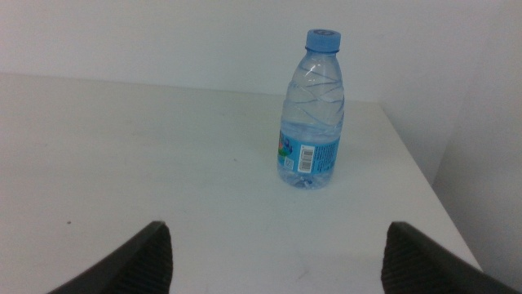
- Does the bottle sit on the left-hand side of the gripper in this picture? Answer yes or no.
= No.
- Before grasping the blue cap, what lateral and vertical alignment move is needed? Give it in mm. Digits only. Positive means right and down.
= (+51, -44)
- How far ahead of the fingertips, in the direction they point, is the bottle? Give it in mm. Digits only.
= 260
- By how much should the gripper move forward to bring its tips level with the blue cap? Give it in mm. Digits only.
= 263
